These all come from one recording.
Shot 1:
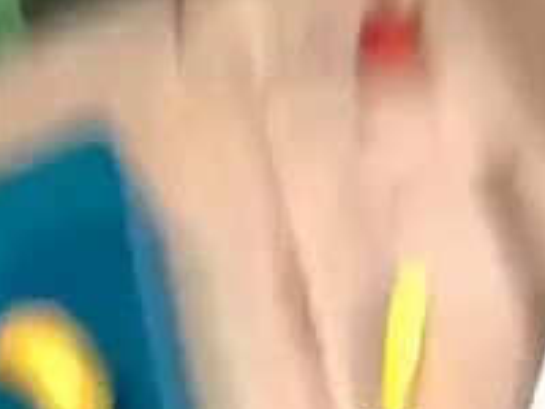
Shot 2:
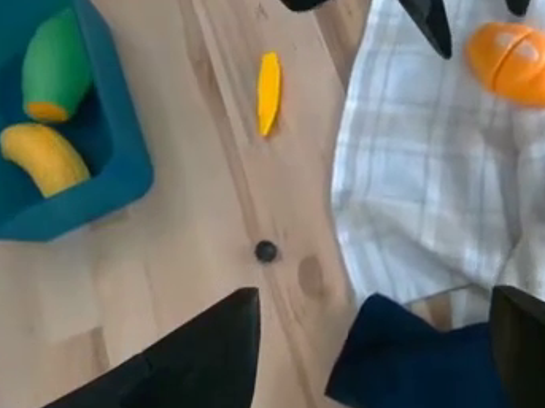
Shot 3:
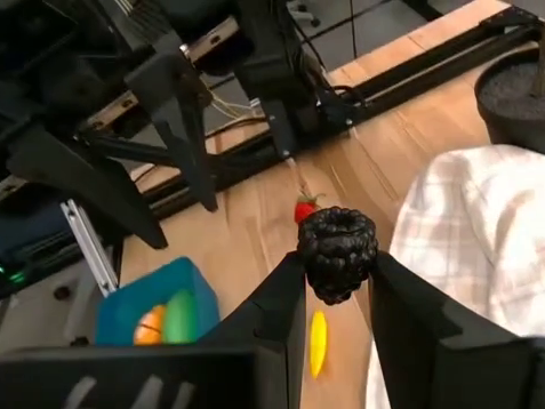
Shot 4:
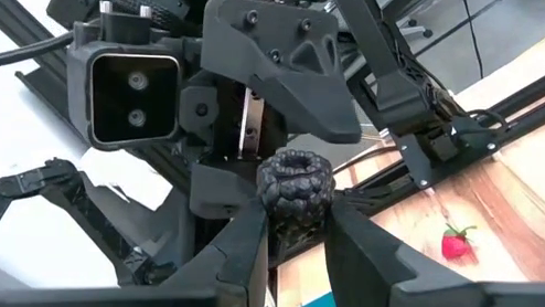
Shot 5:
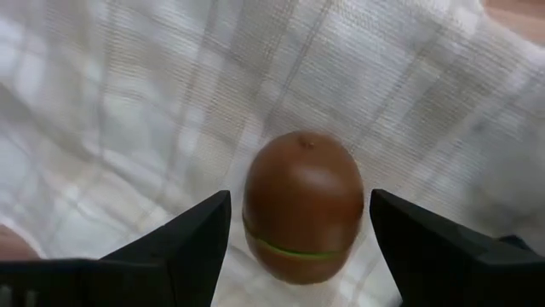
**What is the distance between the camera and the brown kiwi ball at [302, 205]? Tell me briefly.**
The brown kiwi ball at [302, 205] sits about 96 millimetres away.

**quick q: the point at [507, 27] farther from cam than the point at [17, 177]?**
No.

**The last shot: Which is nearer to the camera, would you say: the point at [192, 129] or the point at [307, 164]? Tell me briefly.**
Should be the point at [307, 164].

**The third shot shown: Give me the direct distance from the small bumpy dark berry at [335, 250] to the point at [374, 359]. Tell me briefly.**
Estimated: 292 millimetres.

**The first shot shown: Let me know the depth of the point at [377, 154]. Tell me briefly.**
Approximately 478 millimetres.

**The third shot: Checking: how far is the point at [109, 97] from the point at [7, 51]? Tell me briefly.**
approx 46 millimetres

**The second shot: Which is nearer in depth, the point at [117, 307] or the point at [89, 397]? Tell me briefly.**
The point at [89, 397] is nearer the lens.

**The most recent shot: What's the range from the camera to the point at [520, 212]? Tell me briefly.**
Estimated at 110 millimetres.

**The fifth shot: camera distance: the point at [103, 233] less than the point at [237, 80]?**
No.

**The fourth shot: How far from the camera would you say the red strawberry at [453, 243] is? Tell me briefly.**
457 millimetres or so.

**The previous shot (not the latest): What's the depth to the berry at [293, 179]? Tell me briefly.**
Depth: 101 millimetres.

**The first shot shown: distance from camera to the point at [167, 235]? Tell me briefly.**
The depth is 489 millimetres.

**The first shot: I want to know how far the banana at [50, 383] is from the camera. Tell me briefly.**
I'd estimate 420 millimetres.

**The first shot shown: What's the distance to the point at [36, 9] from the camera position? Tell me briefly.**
607 millimetres from the camera.

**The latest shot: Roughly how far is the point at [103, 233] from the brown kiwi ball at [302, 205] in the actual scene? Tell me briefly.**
Roughly 149 millimetres.

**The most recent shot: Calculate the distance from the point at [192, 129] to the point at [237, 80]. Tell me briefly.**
roughly 33 millimetres

